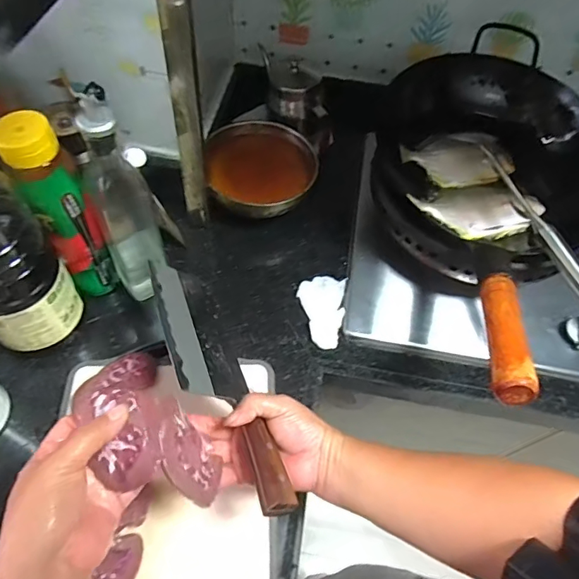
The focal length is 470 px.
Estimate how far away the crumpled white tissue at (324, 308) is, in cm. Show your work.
Edge pixels: (321, 276), (321, 349)
True size across the view ≈ 9.9 cm
Apparent size = 349 - 276 = 73 px
Depth = focal length · true size / apparent size = 470 · 9.9 / 73 = 63.7 cm
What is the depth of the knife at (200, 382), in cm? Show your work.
Edge pixels: (152, 268), (293, 510)
True size across the view ≈ 26.0 cm
Apparent size = √((293 - 152)² + (510 - 268)²) = 280 px
Depth = focal length · true size / apparent size = 470 · 26.0 / 280 = 43.6 cm
